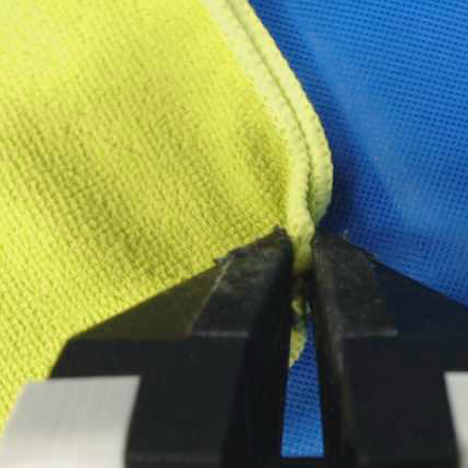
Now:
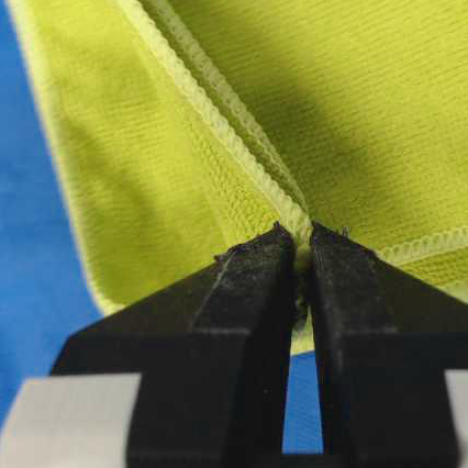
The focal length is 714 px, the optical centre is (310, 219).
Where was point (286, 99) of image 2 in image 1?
out of view
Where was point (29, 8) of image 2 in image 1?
out of view
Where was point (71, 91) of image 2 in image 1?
out of view
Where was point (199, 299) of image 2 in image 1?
on the gripper
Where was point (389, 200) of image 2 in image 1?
out of view
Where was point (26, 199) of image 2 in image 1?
out of view
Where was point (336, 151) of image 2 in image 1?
out of view
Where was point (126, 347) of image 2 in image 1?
on the gripper
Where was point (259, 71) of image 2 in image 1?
out of view
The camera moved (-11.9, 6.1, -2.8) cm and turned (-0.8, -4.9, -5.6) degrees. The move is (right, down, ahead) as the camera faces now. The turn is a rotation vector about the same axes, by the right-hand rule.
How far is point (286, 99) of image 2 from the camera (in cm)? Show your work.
Match in image 1: out of view, so can't triangulate
Estimated depth ~ 19.0 cm
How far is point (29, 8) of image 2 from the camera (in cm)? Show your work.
Match in image 1: out of view, so can't triangulate
Estimated depth ~ 19.4 cm
